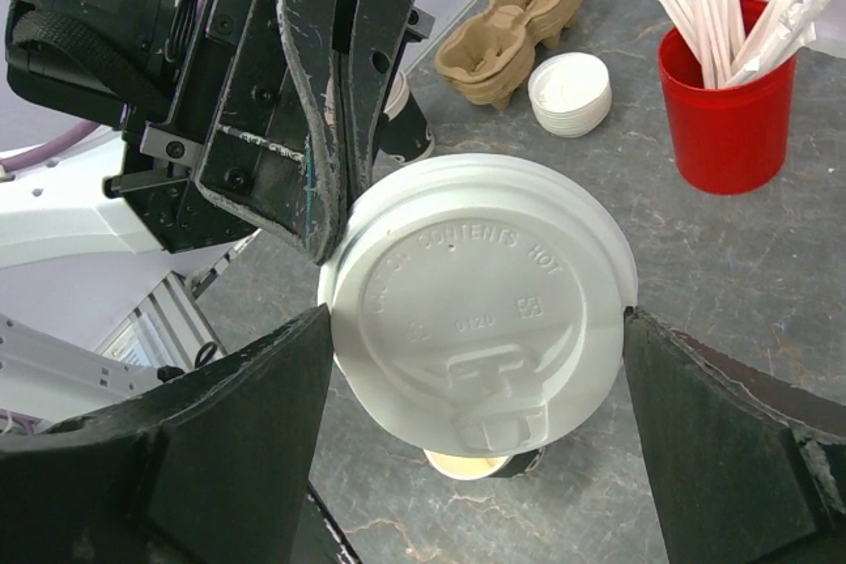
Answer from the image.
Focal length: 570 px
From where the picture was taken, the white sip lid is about 14.2 cm away.
